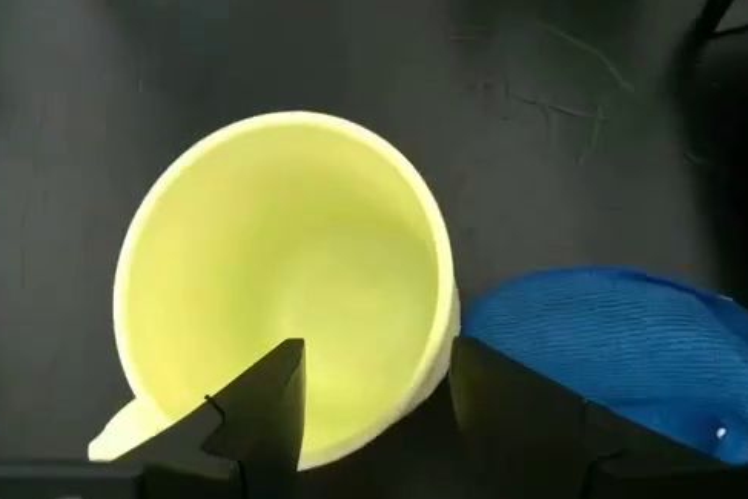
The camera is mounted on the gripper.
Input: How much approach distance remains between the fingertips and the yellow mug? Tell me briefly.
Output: 6.7 centimeters in the pointing direction.
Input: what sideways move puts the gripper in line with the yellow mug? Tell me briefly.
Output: Best guess: 2.8 centimeters to the left.
